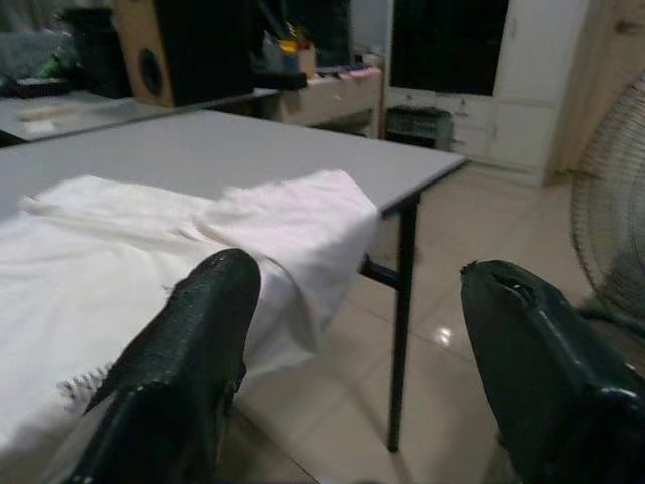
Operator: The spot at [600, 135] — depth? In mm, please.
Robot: Approx. 628 millimetres
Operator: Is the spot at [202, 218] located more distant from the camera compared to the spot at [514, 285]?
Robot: Yes
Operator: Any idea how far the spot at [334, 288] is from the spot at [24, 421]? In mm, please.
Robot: Approx. 235 millimetres
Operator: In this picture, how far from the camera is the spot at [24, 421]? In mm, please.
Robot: Approx. 219 millimetres
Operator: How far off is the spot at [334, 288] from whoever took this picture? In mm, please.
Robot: Approx. 373 millimetres
